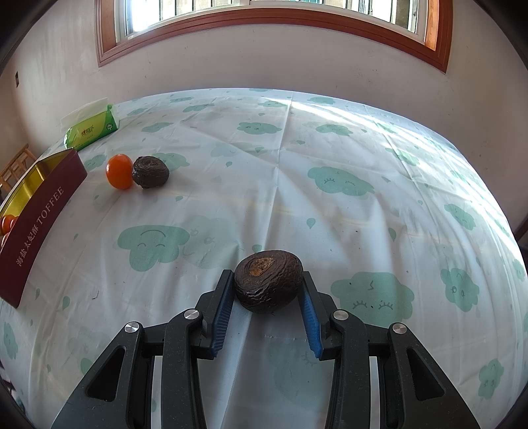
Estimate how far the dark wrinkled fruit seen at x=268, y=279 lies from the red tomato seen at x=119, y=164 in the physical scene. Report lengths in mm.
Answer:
About 188 mm
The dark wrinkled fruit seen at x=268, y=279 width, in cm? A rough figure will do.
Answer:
About 4 cm
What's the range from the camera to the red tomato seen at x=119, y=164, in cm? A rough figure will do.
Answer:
About 17 cm
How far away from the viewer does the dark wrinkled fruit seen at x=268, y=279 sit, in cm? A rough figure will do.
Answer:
About 10 cm
